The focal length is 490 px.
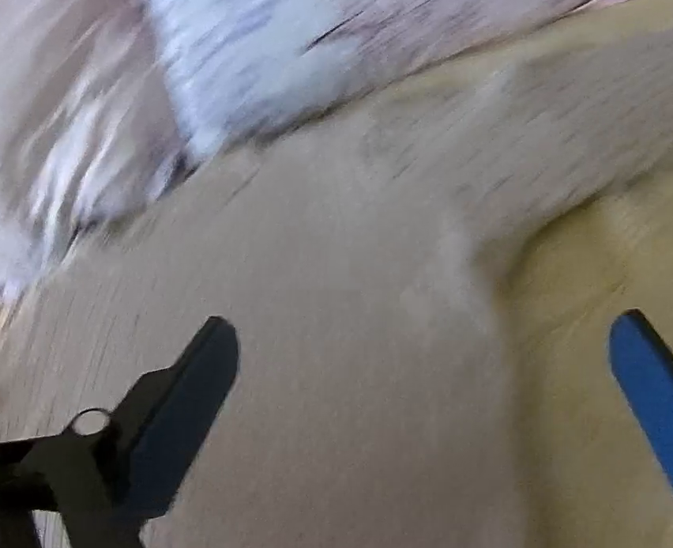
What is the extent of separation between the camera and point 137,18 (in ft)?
1.260

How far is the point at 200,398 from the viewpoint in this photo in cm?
9.8

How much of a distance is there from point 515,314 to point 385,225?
0.089 metres

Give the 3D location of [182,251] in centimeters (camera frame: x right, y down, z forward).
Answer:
(-11.8, -1.4, 35.9)

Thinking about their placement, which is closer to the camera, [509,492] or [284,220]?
[509,492]

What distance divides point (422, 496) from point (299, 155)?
9.76 inches

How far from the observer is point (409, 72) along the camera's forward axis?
33.7cm

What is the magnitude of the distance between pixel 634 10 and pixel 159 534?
0.439 meters

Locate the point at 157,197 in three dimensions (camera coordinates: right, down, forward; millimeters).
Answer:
(-176, -68, 450)

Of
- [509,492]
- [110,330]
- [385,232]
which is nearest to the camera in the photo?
[509,492]

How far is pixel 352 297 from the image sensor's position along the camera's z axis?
0.784 feet

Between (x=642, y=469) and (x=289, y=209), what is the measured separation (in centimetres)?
24.6

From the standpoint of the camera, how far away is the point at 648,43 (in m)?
0.235

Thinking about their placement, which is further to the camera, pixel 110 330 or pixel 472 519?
pixel 110 330

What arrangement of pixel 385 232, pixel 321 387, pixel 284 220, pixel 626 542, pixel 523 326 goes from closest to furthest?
pixel 626 542, pixel 523 326, pixel 321 387, pixel 385 232, pixel 284 220

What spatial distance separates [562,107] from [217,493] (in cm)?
27.0

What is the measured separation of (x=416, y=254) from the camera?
231 mm

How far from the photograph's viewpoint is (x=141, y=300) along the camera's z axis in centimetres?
35.0

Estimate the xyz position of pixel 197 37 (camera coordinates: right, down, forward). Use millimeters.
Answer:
(-119, -182, 349)

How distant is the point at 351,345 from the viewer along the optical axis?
8.73 inches

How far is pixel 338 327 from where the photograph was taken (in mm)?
232

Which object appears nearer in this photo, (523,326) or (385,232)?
(523,326)

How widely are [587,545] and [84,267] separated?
0.468m
